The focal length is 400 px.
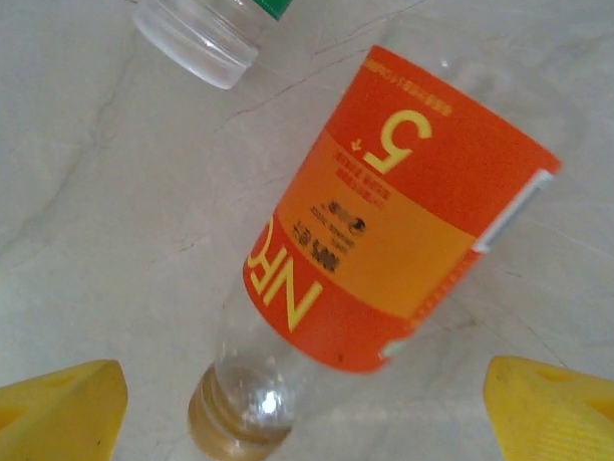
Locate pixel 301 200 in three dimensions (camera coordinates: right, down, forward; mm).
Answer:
(-2, -8, 107)

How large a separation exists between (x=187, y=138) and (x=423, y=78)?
0.121 metres

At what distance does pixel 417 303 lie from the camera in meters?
0.101

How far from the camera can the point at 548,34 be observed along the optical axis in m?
0.129

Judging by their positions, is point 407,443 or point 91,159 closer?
point 407,443

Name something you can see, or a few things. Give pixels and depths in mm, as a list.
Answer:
- orange-labelled bottle (382, 219): 93 mm

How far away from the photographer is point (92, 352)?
0.695 feet

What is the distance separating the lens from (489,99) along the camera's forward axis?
0.280ft

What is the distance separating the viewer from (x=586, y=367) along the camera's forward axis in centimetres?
13.8

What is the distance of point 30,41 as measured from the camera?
0.196 metres

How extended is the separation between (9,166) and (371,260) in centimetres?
21.9

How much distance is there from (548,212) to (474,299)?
4.0cm

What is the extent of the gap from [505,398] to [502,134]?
5.7 centimetres

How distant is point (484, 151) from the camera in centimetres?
8.4

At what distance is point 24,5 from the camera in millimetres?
194

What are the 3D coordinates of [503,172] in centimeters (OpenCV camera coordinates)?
(4.2, -1.3, 8.6)

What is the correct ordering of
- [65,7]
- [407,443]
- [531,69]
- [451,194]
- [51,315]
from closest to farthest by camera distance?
[451,194] < [531,69] < [407,443] < [65,7] < [51,315]
